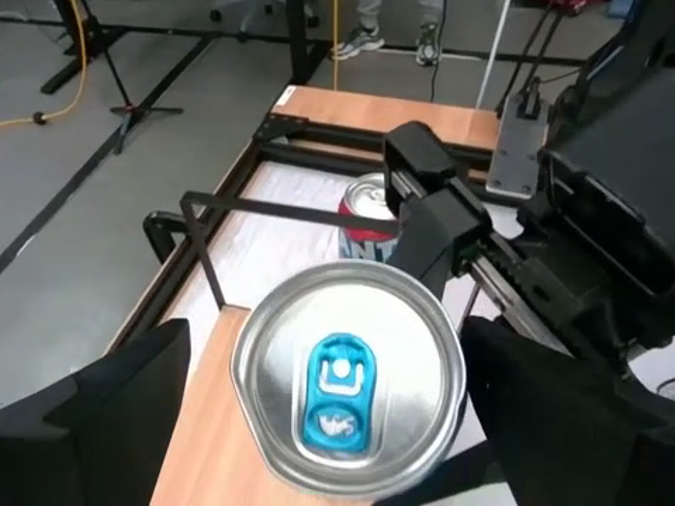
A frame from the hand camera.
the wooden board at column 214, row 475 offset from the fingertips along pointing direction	154 millimetres.
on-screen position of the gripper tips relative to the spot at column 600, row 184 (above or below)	Below.
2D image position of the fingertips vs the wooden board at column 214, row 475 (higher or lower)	Higher.
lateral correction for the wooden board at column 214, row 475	Left.
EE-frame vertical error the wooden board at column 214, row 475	Down by 202 millimetres.
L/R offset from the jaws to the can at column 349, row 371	Right by 6 millimetres.
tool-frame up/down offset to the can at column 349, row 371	Down by 1 millimetre.
